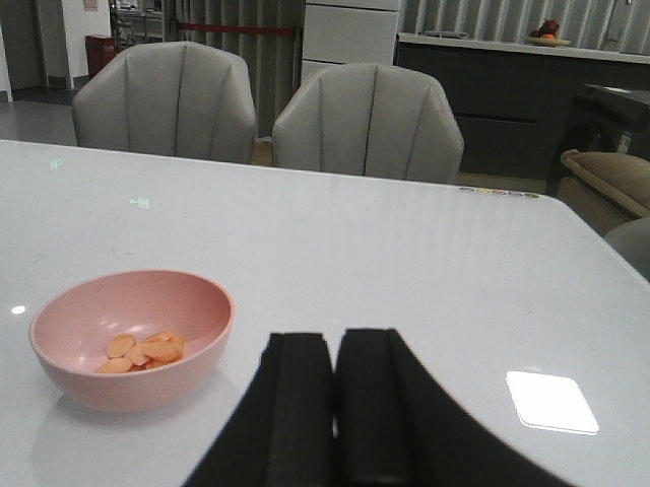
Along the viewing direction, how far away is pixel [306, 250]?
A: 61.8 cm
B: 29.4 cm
A
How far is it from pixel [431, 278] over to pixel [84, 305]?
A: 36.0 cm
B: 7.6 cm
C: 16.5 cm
A
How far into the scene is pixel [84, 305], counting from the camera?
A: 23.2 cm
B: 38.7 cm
B
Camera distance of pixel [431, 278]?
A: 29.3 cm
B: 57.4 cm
B
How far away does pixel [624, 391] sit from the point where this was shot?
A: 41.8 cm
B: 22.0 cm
A
